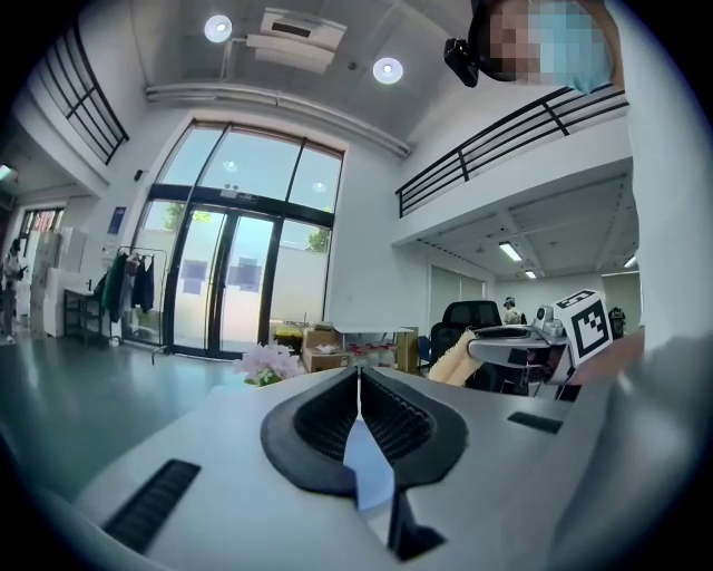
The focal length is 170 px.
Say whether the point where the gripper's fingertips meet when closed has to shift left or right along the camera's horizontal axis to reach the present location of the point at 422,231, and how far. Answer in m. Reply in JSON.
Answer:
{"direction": "right", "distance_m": 1.065}

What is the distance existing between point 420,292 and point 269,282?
9.508 ft

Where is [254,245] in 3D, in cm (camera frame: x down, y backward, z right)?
(-61.4, -237.9, -161.6)

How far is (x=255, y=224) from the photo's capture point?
2403 mm

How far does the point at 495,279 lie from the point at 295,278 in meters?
6.294

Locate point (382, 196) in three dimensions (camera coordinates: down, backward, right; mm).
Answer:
(-1818, -3222, 525)

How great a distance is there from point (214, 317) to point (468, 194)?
3936 millimetres

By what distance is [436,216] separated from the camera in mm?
2308

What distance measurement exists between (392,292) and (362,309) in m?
0.702

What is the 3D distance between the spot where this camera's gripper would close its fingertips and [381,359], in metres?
2.393

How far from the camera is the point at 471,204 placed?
5.901ft

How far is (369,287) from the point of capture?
9.556 feet

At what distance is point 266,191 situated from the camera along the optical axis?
247.6 centimetres

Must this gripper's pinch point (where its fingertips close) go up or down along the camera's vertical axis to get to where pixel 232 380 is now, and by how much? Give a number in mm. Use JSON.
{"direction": "down", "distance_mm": 1103}

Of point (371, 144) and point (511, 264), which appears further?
point (511, 264)

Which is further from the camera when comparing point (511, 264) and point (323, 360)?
point (511, 264)

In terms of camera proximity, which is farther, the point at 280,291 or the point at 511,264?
the point at 511,264

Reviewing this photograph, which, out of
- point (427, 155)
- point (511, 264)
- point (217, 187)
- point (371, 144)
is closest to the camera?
point (217, 187)

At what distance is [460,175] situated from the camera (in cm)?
206.4

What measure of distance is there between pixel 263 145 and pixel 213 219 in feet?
5.807

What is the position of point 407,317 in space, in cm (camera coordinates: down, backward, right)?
(64.6, -323.6, 99.2)

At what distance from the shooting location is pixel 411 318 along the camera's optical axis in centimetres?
328.0

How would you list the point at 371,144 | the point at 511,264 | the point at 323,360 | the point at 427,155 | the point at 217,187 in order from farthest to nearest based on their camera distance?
the point at 511,264 > the point at 371,144 > the point at 427,155 > the point at 217,187 > the point at 323,360

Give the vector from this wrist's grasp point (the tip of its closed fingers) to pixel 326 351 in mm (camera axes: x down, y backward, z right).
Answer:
(758, -1828, -374)

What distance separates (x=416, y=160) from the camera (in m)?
3.045

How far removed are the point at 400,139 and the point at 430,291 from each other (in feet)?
11.885

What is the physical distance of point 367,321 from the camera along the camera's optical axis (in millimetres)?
2836
